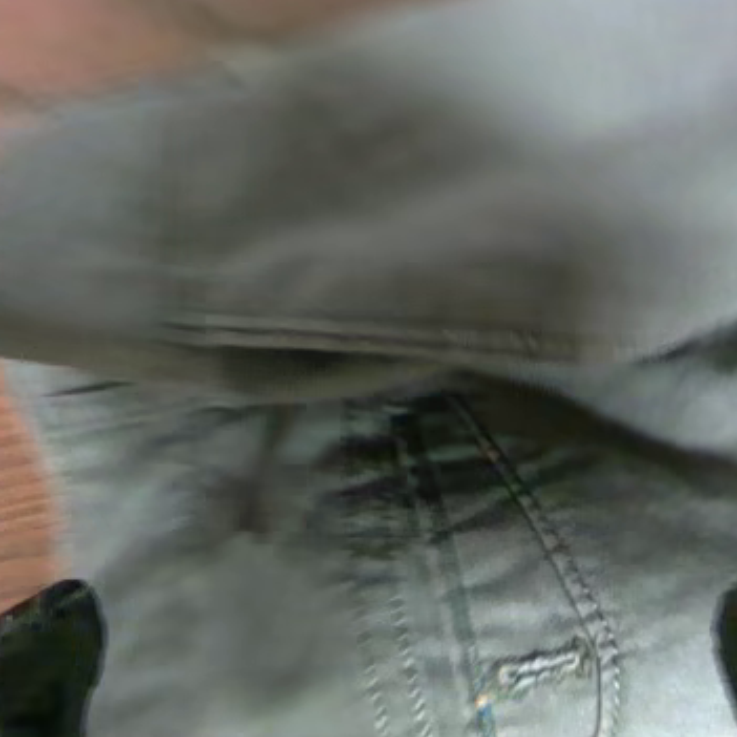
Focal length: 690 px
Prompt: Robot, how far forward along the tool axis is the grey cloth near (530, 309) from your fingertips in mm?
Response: 124

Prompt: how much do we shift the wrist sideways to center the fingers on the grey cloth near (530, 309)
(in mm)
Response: 36 to the right

